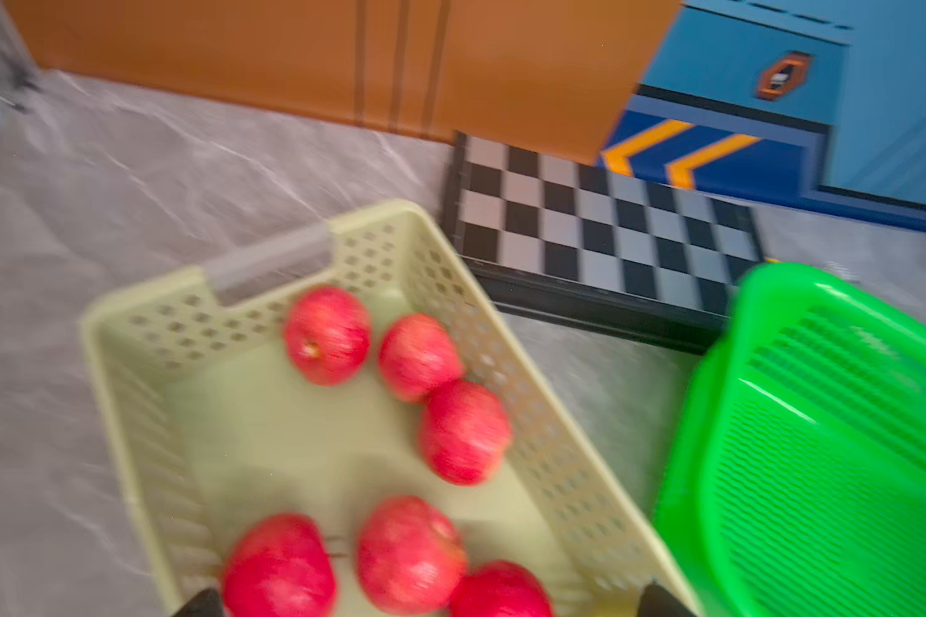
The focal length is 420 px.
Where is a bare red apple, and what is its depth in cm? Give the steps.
Location: (327, 331)
Edge pixels: (298, 301), (359, 368)
Span in the image = sqrt((359 - 298)^2 + (368 - 301)^2) = 91 px
Real span: about 5.8 cm
Distance = focal length * real span / span in the image = 420 * 5.8 / 91 = 26.8 cm
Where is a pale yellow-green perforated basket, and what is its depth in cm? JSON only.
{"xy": [239, 444], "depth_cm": 28.4}
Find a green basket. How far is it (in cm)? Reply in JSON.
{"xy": [852, 517], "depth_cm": 34.1}
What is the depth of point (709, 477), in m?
0.226
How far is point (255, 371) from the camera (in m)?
0.307
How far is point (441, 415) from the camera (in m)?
0.264
